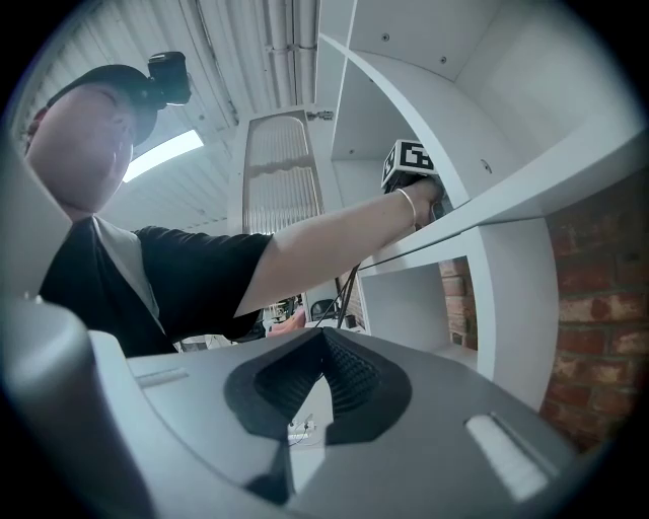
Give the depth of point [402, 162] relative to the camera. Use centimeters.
19.5 cm
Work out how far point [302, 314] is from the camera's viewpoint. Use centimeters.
241.4 cm
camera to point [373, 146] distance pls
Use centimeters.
36.5 cm
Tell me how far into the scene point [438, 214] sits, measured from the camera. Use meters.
0.200 m
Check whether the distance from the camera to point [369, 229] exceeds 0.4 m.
Nope
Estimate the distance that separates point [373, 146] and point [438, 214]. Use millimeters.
296 mm
